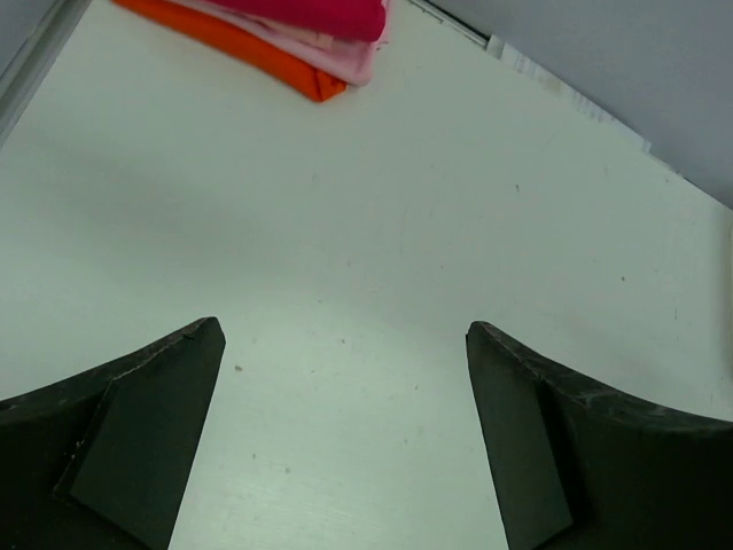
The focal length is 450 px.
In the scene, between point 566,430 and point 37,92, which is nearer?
point 566,430

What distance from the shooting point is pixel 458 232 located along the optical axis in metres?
0.537

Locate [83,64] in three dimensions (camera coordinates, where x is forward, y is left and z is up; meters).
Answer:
(0.411, 0.263, 0.196)

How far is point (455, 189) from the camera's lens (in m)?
0.547

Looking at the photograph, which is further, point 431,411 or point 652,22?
point 652,22

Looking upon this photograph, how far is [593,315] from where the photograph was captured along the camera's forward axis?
0.597m

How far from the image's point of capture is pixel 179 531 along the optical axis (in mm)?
373

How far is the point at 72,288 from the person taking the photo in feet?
1.234

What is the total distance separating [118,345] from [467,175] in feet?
1.388

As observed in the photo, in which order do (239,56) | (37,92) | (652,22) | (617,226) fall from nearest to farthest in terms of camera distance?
1. (37,92)
2. (239,56)
3. (652,22)
4. (617,226)

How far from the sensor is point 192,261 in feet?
1.368

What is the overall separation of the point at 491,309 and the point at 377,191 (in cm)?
19.3

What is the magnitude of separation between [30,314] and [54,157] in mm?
139

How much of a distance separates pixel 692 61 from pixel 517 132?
0.236m

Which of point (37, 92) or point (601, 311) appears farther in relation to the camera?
point (601, 311)

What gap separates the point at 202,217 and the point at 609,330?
0.529 m

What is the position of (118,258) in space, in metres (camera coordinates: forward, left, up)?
(0.394, 0.220, 0.015)

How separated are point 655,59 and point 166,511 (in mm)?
738

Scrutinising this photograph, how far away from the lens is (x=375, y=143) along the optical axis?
0.516 meters

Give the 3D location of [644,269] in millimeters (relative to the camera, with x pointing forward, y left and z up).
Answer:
(651, -400, 8)

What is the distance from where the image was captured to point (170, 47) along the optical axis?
445 millimetres

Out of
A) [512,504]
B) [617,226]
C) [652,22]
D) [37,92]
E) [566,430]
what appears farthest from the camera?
[617,226]

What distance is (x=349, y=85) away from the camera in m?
0.517
